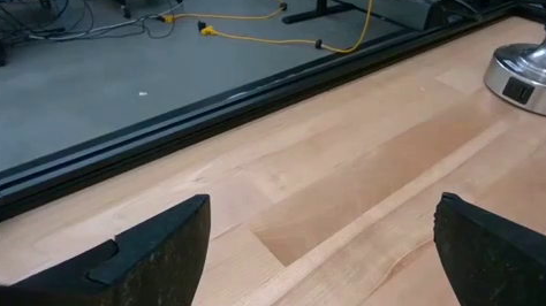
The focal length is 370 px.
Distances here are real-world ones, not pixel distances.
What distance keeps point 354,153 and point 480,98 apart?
0.20 meters

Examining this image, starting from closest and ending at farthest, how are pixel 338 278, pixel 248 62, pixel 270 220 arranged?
pixel 338 278 < pixel 270 220 < pixel 248 62

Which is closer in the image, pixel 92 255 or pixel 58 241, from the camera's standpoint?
pixel 92 255

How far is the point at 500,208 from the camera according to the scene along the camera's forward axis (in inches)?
11.29

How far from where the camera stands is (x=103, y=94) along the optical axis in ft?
6.27

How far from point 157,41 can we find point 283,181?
2.35m

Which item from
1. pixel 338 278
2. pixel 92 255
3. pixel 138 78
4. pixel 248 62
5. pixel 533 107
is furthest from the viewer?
pixel 248 62

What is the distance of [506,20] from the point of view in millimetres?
620

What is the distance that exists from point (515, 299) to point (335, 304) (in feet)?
0.55

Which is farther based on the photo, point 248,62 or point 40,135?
point 248,62

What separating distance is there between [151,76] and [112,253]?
84.46 inches

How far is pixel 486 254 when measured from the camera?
7.9 cm

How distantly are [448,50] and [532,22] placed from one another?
23.6 centimetres

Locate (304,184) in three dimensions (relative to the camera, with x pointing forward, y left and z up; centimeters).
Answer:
(30.5, -2.6, -2.6)

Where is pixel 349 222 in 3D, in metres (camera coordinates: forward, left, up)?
(0.275, -0.057, -0.052)

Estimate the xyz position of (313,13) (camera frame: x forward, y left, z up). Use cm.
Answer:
(286.8, -31.9, 108.7)

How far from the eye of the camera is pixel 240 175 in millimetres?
312

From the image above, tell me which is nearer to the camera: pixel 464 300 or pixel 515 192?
pixel 464 300

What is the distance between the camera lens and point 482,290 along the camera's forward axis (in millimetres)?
81

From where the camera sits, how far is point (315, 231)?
26.8 cm

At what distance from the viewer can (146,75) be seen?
208.0cm

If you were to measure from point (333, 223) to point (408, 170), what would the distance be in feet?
0.31

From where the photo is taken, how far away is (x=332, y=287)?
235 millimetres
